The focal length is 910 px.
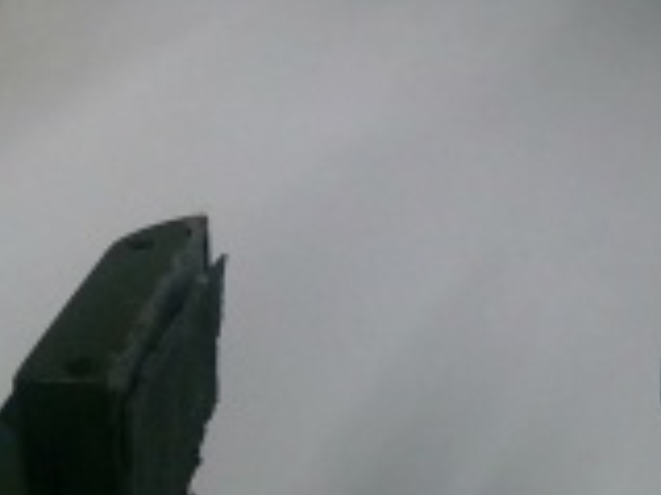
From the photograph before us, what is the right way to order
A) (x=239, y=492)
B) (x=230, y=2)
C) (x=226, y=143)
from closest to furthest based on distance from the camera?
(x=239, y=492), (x=226, y=143), (x=230, y=2)

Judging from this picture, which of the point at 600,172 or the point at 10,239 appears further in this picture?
the point at 600,172

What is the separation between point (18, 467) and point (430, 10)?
22.2cm

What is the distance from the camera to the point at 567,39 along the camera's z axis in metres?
0.262

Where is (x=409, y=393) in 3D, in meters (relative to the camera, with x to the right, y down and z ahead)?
(0.017, 0.031, 0.195)

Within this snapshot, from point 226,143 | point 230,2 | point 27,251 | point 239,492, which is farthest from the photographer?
point 230,2

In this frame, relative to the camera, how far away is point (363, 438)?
18.8 centimetres

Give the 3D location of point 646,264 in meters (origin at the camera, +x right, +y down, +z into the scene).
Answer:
(0.078, 0.004, 0.218)

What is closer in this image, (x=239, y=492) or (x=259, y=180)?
(x=239, y=492)

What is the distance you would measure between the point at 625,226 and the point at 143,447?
6.87 inches

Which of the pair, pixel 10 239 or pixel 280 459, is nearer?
pixel 280 459

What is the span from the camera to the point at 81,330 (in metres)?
0.079

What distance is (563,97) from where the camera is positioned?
0.248m

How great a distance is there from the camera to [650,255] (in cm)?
22.0

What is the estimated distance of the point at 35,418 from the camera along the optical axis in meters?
0.072

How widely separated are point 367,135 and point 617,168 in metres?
0.066

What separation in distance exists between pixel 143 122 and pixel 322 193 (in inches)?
1.98

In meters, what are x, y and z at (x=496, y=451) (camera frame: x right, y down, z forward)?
(0.035, 0.043, 0.189)

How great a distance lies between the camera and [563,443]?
19.0 cm

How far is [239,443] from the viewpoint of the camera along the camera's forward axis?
0.186 meters

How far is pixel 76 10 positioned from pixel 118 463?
20.8cm

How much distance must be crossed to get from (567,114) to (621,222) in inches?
1.46

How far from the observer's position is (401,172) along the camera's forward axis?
9.04 inches
